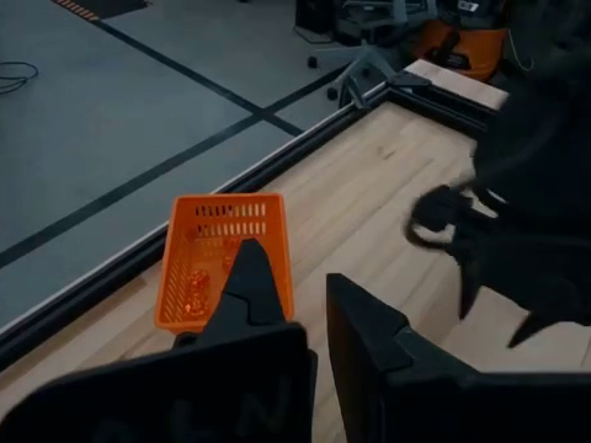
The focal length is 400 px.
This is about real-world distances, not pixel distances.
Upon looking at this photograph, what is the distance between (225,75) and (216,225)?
2.296 meters

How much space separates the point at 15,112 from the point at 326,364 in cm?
241.4

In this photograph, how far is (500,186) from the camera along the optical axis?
0.208 metres

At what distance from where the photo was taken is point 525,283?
0.759 ft

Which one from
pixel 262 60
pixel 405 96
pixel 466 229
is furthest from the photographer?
pixel 262 60

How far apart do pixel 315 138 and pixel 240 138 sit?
154.2 centimetres

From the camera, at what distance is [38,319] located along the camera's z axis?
367mm

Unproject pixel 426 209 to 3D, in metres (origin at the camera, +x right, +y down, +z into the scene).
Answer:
(0.104, -0.009, 0.313)

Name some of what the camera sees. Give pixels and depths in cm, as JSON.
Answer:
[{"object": "orange tray", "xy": [222, 260], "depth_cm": 43.6}]

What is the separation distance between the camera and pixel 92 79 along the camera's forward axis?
7.864 ft

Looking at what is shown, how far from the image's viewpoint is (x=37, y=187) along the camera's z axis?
1.738 meters

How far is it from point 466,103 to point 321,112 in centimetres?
166.9

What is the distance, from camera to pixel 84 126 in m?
2.066

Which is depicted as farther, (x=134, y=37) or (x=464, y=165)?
(x=134, y=37)

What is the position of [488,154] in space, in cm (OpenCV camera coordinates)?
(10.1, -3.5, 20.7)

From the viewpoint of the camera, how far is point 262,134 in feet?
6.879

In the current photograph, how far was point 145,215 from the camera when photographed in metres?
1.650

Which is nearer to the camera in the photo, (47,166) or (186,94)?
(47,166)
